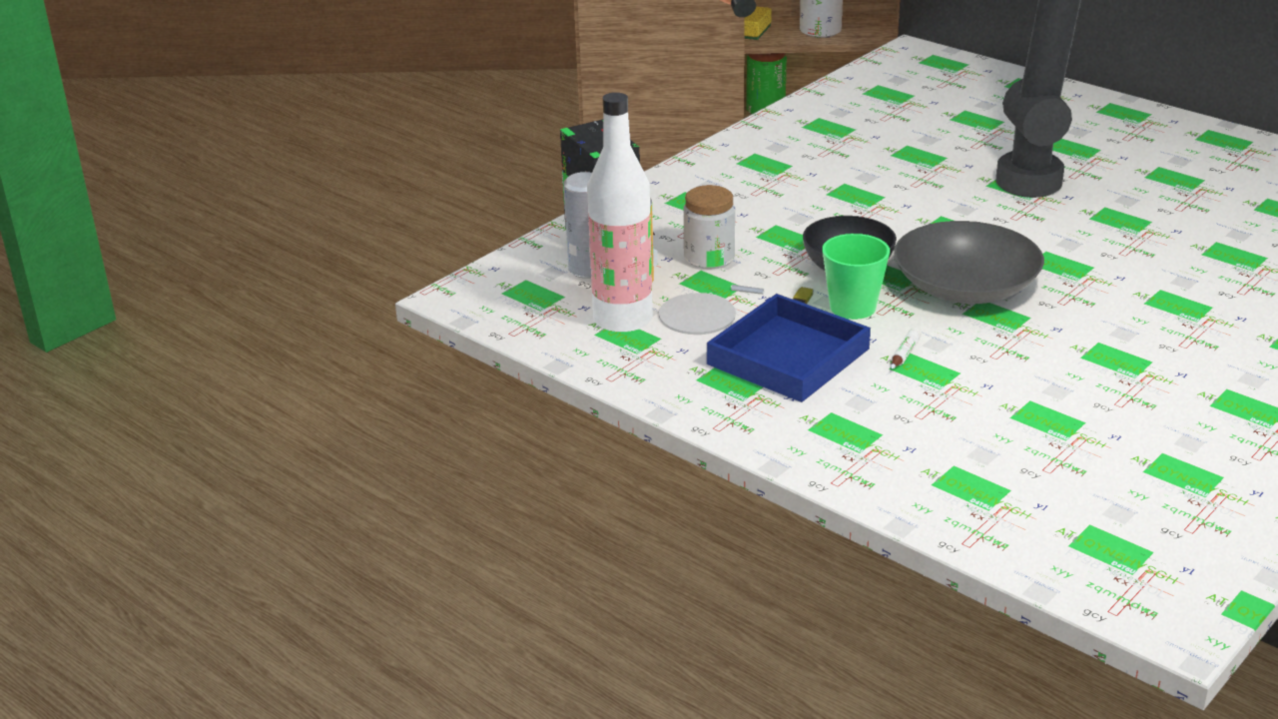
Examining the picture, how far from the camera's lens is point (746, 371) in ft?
6.448

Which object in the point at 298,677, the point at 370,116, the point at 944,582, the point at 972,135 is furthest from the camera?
the point at 370,116

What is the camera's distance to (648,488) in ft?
11.019

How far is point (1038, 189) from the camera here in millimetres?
2344

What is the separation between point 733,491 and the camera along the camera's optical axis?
3343mm

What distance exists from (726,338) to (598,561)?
124.2cm

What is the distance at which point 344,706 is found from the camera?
285.3cm

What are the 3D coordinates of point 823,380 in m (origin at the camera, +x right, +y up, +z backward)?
(0.218, -0.025, -1.953)

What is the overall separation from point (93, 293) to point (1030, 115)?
2.453m

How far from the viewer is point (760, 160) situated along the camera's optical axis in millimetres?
2481

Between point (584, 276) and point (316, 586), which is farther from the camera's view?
point (316, 586)

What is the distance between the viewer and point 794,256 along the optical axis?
2227 mm

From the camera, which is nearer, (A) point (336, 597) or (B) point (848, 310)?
(B) point (848, 310)

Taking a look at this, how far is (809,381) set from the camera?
1.926 metres

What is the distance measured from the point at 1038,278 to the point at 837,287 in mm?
294

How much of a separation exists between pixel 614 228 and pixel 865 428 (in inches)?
15.39

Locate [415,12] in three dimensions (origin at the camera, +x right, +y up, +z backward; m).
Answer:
(-0.697, 1.084, -5.143)
